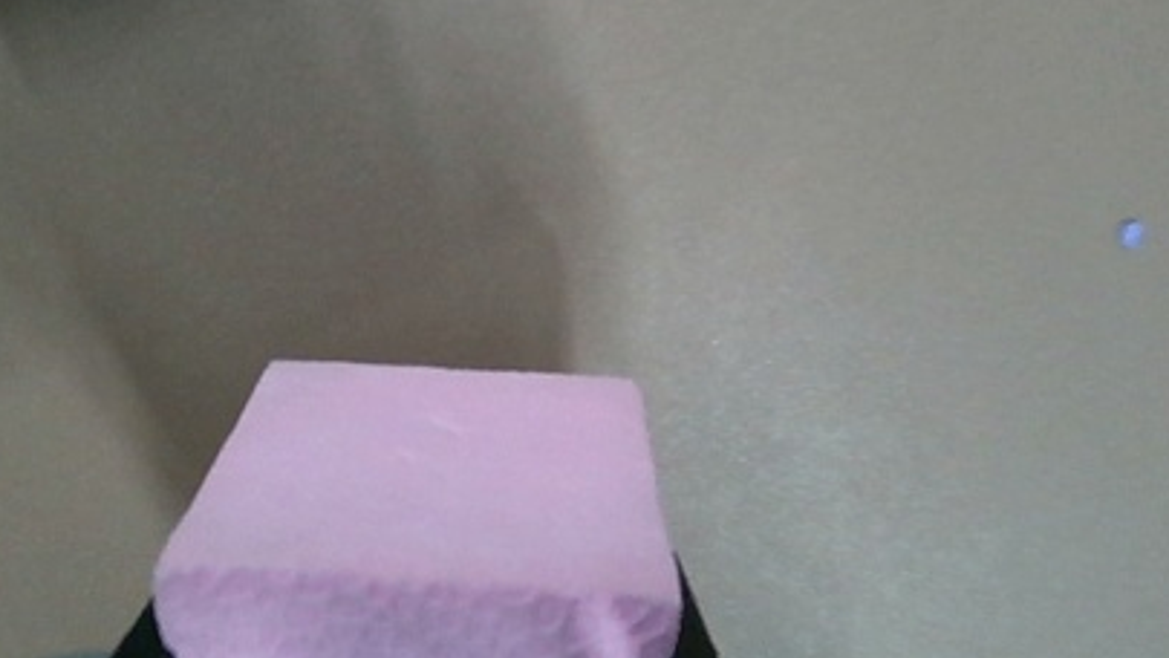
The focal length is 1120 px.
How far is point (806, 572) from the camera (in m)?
0.213
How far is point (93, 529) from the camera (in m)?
0.207
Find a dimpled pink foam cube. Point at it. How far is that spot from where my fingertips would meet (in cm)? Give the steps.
Where the fingertips would meet: at (432, 636), depth: about 16.4 cm
Dimpled pink foam cube: at (419, 584), depth: about 12.4 cm
Forward = object depth - fingertip depth = 12.4 - 16.4 = -4.0 cm
Right of the fingertips: about 0.1 cm
Down from the fingertips: about -2.1 cm
Total distance = sqrt(forward^2 + right^2 + down^2) = sqrt((-4.0)^2 + 0.1^2 + (-2.1)^2) = 4.5 cm
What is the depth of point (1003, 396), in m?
0.209
